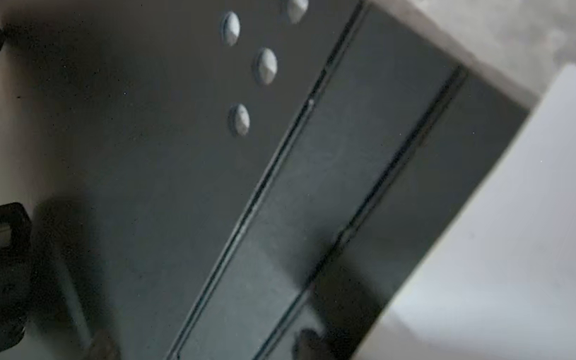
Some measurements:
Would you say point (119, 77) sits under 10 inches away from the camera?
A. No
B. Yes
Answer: B
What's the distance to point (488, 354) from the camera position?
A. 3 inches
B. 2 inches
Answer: A
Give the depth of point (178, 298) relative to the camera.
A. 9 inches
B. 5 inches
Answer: B
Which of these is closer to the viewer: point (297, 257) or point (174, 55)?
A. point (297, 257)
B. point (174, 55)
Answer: A
